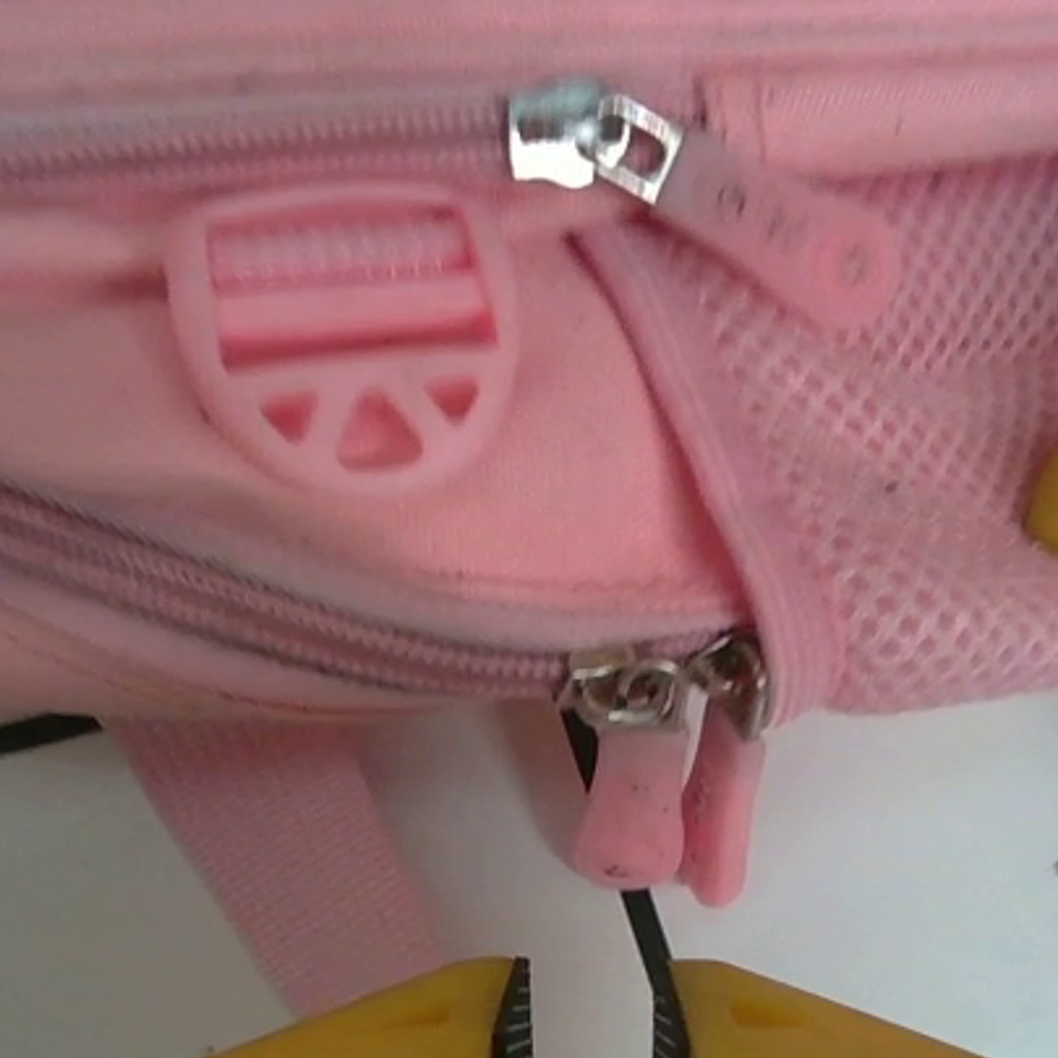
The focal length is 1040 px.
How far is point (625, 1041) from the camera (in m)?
0.13
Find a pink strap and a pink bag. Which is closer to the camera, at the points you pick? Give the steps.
Pink strap: pixel (272, 811), depth ~ 12.7 cm
Pink bag: pixel (249, 359), depth ~ 9.5 cm
Depths: 9.5 < 12.7
Answer: pink bag
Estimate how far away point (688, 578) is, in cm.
10.8
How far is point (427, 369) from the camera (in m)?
0.10
